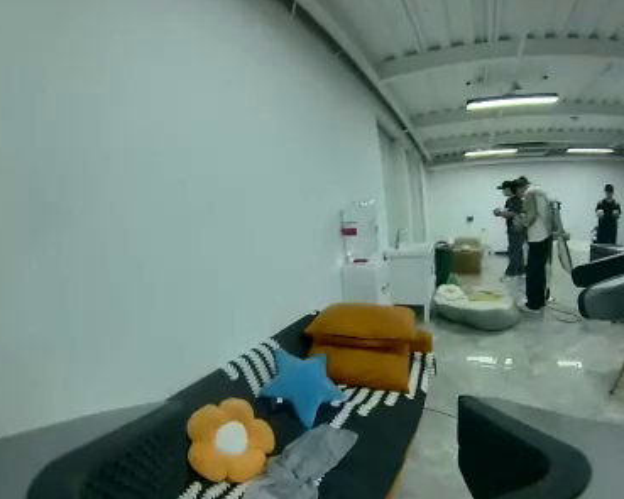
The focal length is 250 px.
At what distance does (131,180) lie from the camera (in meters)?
0.761

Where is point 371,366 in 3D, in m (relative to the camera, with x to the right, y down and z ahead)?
(0.282, 0.559, 1.126)

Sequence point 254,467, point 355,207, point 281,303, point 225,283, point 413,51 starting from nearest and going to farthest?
point 254,467 → point 225,283 → point 281,303 → point 355,207 → point 413,51

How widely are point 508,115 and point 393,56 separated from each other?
2378 millimetres

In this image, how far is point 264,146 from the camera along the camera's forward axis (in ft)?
4.313

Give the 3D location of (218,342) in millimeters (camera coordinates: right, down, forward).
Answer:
(-394, 383, 999)

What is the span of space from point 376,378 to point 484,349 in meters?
1.521

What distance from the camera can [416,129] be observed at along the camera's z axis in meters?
3.952

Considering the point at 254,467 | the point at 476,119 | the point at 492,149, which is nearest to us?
the point at 254,467

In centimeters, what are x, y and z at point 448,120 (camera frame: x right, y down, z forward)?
(217.3, -213.4, 364.9)

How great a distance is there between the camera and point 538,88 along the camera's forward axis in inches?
100.33

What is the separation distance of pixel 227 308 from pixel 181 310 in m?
0.215

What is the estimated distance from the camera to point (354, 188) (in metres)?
2.242

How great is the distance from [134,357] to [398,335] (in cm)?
108.6

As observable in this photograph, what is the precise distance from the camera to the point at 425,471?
92.1 centimetres

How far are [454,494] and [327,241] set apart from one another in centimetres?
164.2

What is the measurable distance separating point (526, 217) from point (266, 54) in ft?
9.890

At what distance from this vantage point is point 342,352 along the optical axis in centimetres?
120.4

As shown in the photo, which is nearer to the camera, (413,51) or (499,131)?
(413,51)

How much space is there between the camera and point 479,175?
426.7 centimetres

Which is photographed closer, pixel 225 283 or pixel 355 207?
pixel 225 283

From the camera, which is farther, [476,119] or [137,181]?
[476,119]

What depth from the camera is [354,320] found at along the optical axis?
1258 millimetres
